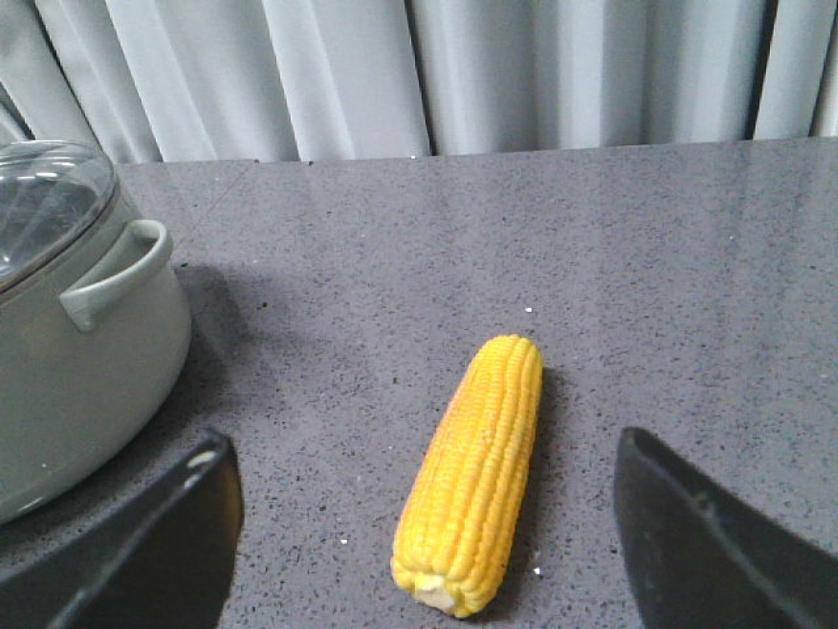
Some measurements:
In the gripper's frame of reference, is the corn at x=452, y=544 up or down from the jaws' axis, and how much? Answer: down by 11.6 cm
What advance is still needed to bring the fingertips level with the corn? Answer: 11.4 cm
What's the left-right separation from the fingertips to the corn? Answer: right by 1.3 cm
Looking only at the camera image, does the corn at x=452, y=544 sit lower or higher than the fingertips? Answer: lower
